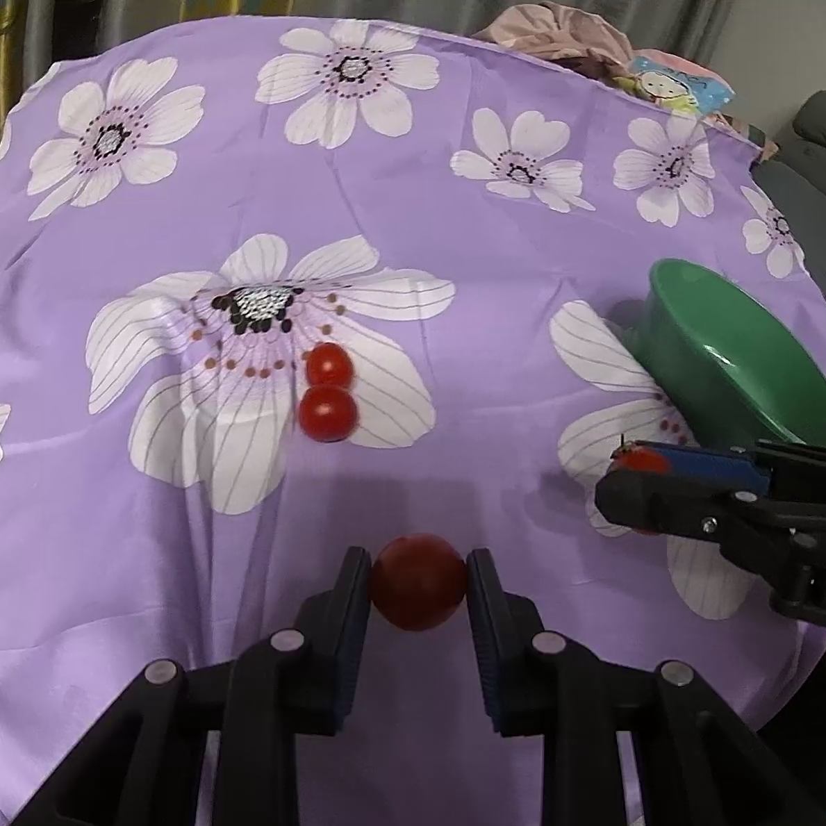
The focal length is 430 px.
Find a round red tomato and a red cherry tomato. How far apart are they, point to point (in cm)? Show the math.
Round red tomato: at (327, 362), depth ≈ 20.6 cm
Red cherry tomato: at (327, 409), depth ≈ 19.1 cm
Difference in the image plane ≈ 2.6 cm
Depth difference = 20.6 - 19.1 = 1.5 cm
Straight-line distance = √(difference in the image plane² + depth difference²) = √(2.6² + 1.5²) = 3.0 cm
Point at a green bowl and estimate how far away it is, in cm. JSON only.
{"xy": [694, 346], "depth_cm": 20.0}
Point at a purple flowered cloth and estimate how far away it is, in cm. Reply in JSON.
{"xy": [100, 490], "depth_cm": 14.6}
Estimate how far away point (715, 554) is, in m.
0.186
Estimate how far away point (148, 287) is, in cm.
24.0
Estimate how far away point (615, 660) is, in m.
0.159
